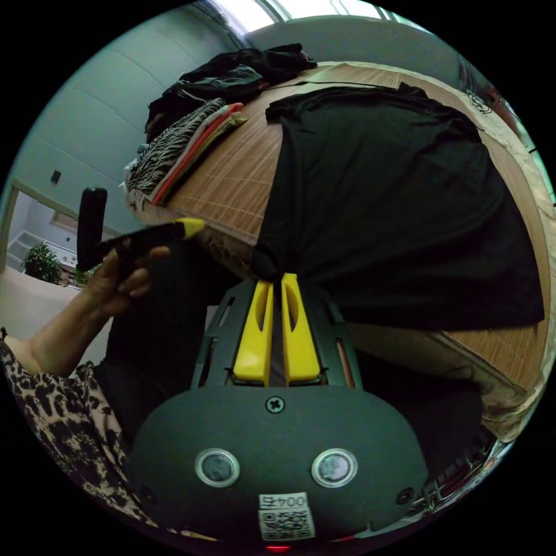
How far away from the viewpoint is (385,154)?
220 mm

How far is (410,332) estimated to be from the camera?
17.0 cm

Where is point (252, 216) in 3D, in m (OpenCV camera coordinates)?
(-0.053, -0.127, 0.298)

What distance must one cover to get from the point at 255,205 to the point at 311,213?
0.122 metres

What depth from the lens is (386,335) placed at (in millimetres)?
192

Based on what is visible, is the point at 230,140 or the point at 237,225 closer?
the point at 237,225

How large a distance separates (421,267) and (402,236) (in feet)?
0.168

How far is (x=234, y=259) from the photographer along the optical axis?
0.345m

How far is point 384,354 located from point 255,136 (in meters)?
0.658

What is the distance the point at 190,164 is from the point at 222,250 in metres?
0.413

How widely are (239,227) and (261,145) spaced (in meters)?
0.292

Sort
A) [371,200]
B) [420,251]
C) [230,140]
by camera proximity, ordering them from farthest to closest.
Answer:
[230,140], [371,200], [420,251]

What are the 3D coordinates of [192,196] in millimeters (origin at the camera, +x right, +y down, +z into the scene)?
(-262, -260, 408)

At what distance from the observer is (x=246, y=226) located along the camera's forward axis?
0.297m

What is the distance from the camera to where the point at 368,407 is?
0.042m

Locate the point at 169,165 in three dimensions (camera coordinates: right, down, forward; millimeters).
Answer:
(-380, -403, 395)

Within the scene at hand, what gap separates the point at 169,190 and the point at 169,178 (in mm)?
46

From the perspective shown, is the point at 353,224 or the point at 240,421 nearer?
the point at 240,421

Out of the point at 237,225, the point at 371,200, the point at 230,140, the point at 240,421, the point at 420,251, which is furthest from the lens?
the point at 230,140

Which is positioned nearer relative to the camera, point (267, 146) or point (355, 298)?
point (355, 298)

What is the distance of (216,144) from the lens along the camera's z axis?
0.467 metres

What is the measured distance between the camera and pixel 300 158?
287 mm

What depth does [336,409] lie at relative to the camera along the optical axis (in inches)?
1.69
